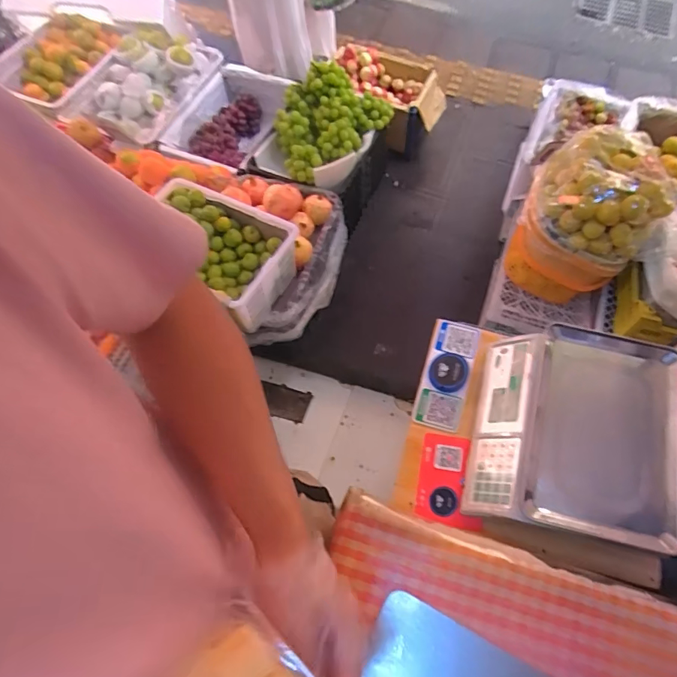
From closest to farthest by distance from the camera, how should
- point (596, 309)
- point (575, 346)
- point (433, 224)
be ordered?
point (575, 346) → point (596, 309) → point (433, 224)

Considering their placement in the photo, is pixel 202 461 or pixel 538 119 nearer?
pixel 202 461

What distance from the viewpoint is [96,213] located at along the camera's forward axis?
0.898 ft

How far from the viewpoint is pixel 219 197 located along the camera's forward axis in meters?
1.318

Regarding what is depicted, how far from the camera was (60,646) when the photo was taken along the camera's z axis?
0.228 m

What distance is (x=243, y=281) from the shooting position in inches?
51.93

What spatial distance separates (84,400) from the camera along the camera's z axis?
0.261 metres

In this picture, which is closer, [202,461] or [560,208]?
[202,461]

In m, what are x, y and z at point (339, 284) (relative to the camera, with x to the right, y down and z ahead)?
(0.021, -0.193, 1.721)

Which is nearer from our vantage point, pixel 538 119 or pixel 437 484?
pixel 437 484

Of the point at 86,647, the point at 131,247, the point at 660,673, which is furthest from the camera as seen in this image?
the point at 660,673

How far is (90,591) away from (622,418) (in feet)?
2.391

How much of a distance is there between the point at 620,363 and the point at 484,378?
232 mm

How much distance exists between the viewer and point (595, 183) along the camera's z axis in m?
0.969

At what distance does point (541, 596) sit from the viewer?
0.536 m

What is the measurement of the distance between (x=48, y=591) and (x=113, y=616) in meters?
0.047

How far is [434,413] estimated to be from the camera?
83.9cm

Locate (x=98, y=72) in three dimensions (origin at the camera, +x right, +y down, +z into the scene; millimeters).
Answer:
(-870, -985, 1933)

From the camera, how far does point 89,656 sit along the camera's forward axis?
0.789 feet

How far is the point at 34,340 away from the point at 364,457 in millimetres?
1327

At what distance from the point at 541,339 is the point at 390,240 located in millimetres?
1152

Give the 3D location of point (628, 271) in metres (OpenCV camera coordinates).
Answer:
(0.806, -0.183, 1.177)

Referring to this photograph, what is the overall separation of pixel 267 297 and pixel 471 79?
5.281 feet
